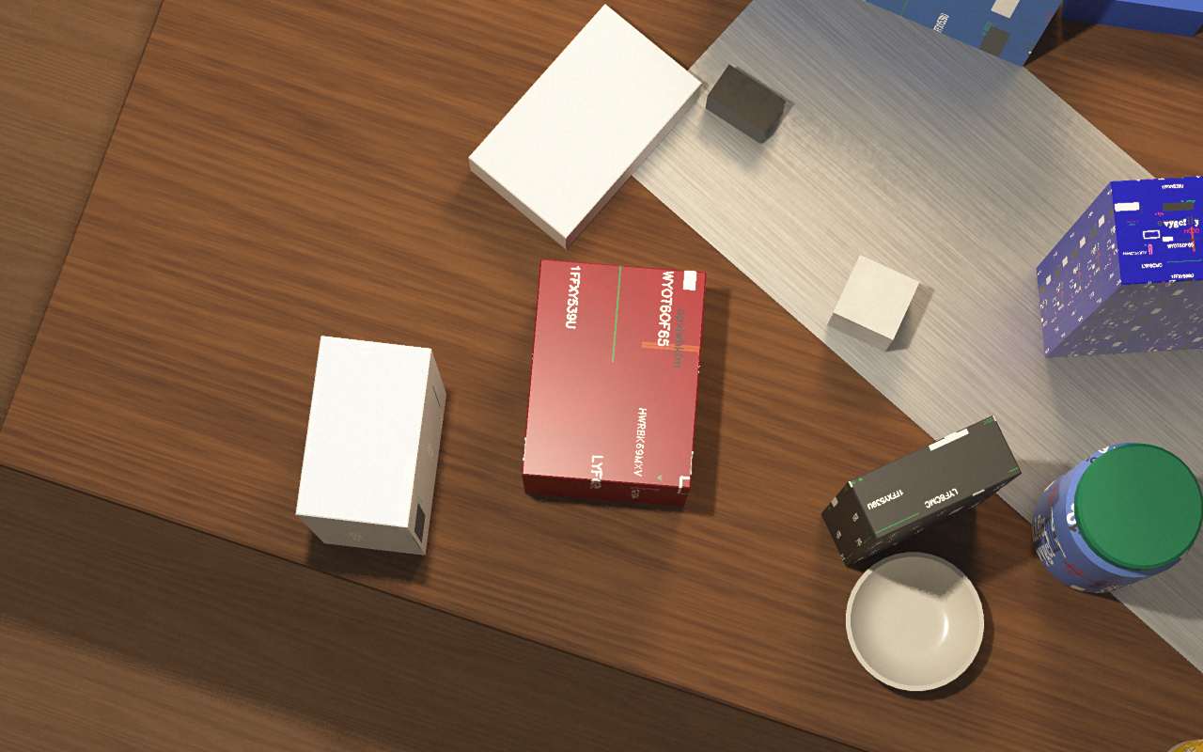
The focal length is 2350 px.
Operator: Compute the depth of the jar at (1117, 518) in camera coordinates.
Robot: 1.36 m
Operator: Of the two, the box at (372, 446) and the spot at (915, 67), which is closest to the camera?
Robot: the box at (372, 446)
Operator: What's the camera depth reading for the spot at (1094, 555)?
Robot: 1.37 m
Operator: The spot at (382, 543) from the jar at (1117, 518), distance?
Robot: 0.44 m
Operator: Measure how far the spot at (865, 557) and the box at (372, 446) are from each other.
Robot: 0.34 m
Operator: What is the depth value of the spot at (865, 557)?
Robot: 1.48 m
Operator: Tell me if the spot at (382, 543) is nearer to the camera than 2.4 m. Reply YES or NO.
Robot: YES
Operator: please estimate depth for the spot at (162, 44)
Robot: 1.54 m
